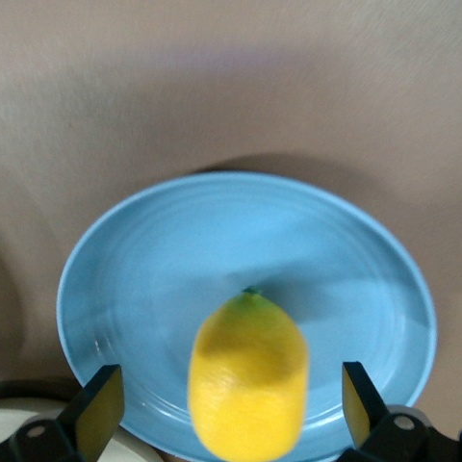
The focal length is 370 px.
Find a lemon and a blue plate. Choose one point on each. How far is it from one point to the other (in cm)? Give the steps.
Lemon: pixel (250, 358), depth ~ 16.5 cm
Blue plate: pixel (192, 240), depth ~ 19.5 cm
Gap across the image ~ 6.0 cm
Depth gap = 19.5 - 16.5 = 3.0 cm
Straight-line distance = sqrt(gap across the image**2 + depth gap**2) = sqrt(6.0**2 + 3.0**2) = 6.7 cm
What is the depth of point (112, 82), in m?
0.176
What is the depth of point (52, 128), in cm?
18.9
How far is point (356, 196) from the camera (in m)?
0.188
